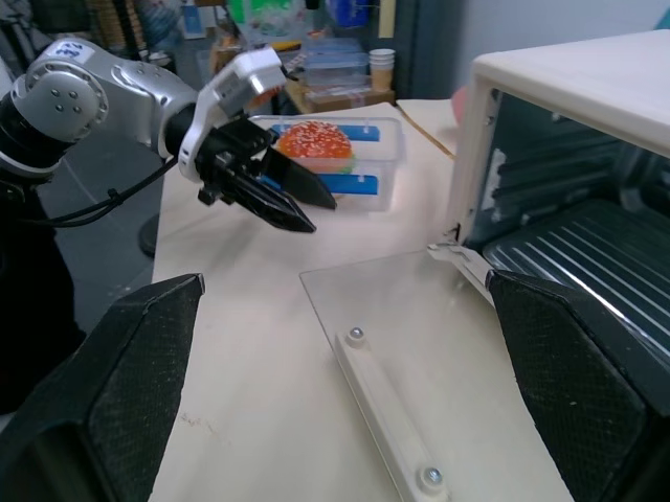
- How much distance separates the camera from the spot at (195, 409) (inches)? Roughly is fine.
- 11 inches
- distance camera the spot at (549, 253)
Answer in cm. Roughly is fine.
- 35 centimeters
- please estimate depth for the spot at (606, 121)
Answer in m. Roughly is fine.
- 0.21 meters
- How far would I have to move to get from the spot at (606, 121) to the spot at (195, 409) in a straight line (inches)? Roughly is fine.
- 12 inches
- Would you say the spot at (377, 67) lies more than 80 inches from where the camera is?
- no
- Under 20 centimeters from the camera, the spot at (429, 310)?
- no
